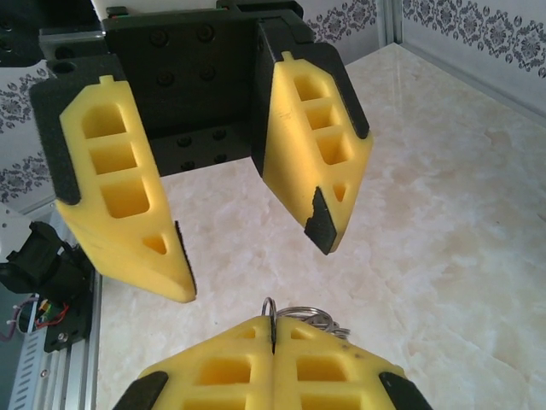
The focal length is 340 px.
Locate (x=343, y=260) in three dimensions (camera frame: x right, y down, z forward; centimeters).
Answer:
(9.1, 6.7, 43.7)

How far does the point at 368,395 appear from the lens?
57 mm

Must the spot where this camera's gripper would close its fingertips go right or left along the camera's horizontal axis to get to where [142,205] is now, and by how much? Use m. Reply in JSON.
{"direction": "left", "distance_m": 0.038}

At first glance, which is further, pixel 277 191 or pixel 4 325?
pixel 4 325

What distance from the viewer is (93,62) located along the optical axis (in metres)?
0.10

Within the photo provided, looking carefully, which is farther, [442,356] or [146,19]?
[442,356]

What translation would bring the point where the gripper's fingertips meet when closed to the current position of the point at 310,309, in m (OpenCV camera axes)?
(0.044, 0.087, 0.313)

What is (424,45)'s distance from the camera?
69.3cm

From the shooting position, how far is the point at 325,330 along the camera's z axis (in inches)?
15.18

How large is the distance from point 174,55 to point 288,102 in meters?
0.05

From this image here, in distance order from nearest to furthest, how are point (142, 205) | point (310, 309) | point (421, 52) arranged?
1. point (142, 205)
2. point (310, 309)
3. point (421, 52)

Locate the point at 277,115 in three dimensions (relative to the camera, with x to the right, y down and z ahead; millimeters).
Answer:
(2, -34, 123)

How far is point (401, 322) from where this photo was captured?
1.203 ft

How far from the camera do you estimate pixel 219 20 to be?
11.8 centimetres

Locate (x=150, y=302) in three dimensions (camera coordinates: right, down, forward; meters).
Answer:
(-0.180, 0.138, 0.490)

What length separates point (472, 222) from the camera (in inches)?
16.29

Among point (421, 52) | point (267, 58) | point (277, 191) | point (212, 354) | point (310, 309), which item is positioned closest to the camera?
point (212, 354)

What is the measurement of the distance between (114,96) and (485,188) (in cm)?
47.1

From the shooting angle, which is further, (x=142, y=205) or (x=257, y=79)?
(x=257, y=79)

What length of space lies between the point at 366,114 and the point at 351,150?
542 millimetres

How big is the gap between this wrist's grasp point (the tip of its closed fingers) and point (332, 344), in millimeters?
24

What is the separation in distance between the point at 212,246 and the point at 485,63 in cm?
54.8

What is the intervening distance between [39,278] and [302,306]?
1.202ft

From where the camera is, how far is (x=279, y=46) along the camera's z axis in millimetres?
117

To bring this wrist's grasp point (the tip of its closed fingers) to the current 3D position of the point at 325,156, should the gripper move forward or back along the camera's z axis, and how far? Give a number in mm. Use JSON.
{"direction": "forward", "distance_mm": 21}

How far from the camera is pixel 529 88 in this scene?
50.8cm

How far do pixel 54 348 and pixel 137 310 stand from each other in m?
0.13
